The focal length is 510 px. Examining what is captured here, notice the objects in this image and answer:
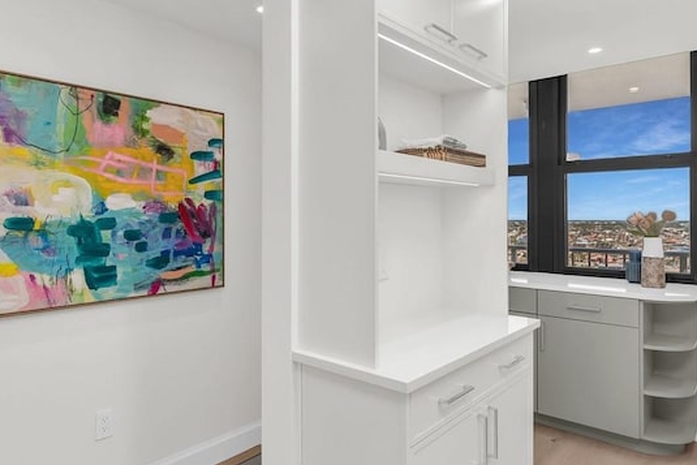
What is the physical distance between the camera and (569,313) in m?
3.19

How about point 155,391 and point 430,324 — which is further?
point 155,391

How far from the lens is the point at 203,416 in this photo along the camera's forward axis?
8.94 ft

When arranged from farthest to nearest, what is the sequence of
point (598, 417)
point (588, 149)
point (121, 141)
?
1. point (588, 149)
2. point (598, 417)
3. point (121, 141)

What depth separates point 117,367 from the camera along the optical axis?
2.34 meters

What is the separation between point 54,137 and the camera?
2076mm

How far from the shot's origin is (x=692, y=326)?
122 inches

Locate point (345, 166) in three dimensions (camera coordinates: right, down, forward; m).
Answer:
(-0.01, -0.20, 1.51)

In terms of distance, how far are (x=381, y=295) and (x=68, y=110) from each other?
60.5 inches

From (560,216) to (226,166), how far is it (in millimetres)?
2470

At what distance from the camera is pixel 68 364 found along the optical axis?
7.09ft

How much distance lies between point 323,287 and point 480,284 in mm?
908

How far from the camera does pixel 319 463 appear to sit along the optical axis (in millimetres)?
1600

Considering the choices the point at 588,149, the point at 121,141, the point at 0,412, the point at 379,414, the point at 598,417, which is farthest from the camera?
the point at 588,149

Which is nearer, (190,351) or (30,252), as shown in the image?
(30,252)

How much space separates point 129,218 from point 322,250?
123 cm

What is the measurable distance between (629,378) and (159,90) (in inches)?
119

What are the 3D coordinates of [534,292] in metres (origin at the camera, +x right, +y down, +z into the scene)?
(1.19, 0.38, 3.31)

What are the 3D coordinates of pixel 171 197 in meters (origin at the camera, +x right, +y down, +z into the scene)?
(-0.89, -0.18, 2.52)

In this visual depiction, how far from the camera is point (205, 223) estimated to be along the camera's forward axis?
268cm

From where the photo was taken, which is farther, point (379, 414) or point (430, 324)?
point (430, 324)

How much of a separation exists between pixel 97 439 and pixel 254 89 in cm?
199

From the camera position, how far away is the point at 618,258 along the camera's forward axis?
364 centimetres
